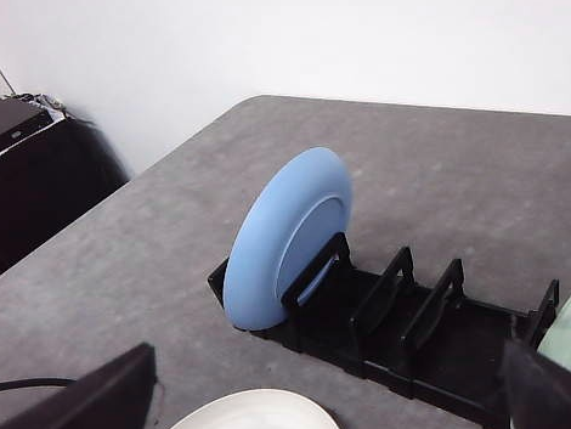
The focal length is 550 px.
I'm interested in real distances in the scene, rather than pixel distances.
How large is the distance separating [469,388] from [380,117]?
21.81 inches

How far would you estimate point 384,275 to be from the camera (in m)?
0.520

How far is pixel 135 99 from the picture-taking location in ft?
4.982

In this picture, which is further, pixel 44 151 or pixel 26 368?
pixel 44 151

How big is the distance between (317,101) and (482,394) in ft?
2.324

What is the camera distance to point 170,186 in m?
0.960

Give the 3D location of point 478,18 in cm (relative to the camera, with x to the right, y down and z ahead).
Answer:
(26.6, -27.0, 75.0)

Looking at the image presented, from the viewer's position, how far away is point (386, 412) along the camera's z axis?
477mm

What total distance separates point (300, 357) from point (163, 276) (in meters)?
0.271

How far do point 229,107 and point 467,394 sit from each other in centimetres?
95.0

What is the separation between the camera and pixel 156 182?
38.85 inches

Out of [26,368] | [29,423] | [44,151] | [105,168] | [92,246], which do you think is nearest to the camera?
[29,423]

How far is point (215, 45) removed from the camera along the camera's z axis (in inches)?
45.52

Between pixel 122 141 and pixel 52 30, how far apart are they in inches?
13.79

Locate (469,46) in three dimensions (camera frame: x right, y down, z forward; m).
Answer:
(0.266, -0.242, 0.783)

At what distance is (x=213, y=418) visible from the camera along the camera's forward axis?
0.517m

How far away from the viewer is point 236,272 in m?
0.479

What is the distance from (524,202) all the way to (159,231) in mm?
521

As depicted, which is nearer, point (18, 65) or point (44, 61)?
point (44, 61)

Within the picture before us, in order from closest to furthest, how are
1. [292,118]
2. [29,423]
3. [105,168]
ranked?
[29,423]
[292,118]
[105,168]

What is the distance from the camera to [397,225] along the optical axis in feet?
2.213

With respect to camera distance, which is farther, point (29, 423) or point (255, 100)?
point (255, 100)

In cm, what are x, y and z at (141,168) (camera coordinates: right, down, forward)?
(-44.8, -14.4, 177.0)
